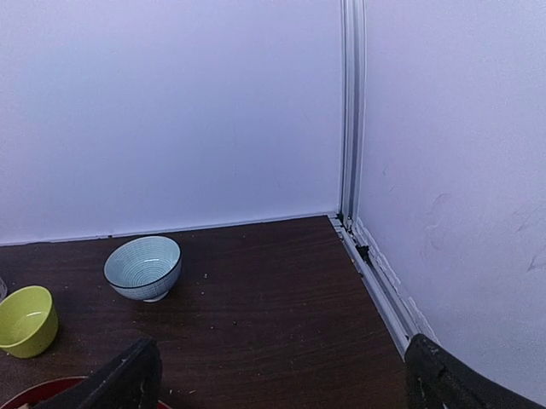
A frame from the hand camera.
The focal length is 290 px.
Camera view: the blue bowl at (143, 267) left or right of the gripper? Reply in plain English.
The side of the gripper that the blue bowl is on is the left.
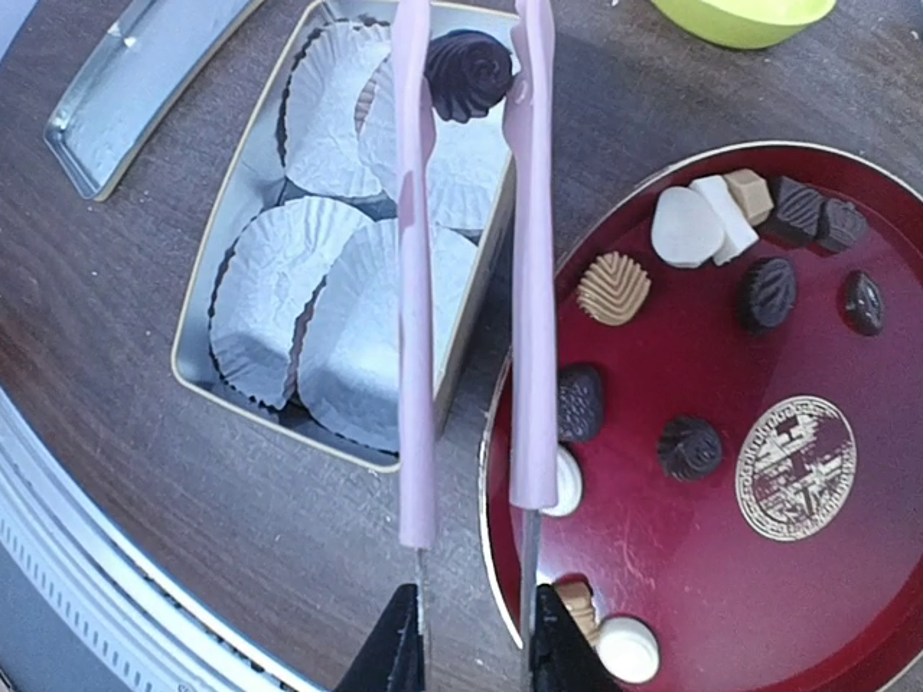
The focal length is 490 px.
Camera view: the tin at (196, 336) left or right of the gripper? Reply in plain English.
The side of the gripper that the tin at (196, 336) is on is the left.
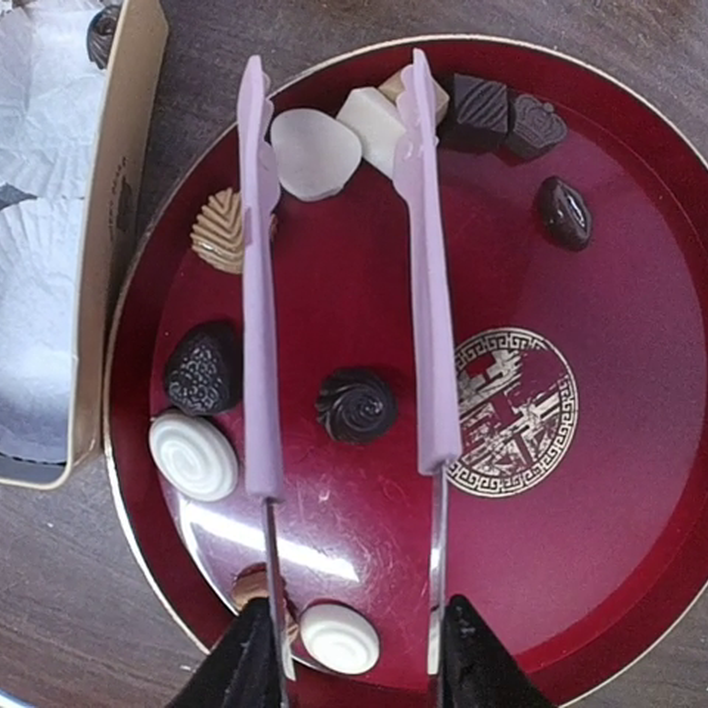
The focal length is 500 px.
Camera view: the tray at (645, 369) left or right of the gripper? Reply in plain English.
The side of the gripper that the tray at (645, 369) is on is the right.
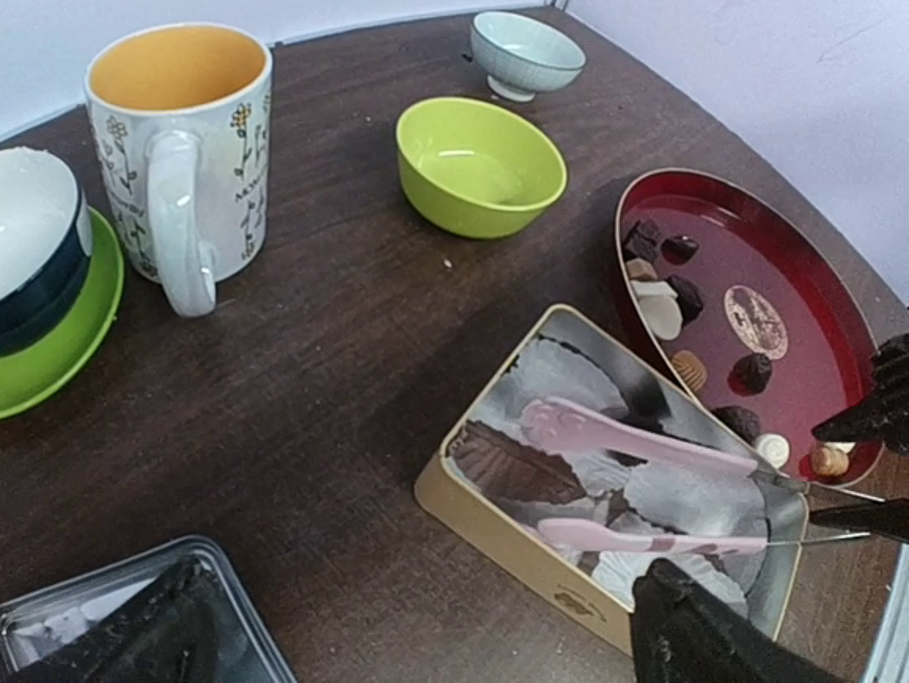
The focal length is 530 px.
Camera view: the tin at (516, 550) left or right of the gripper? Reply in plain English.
The side of the gripper that the tin at (516, 550) is on is the right.
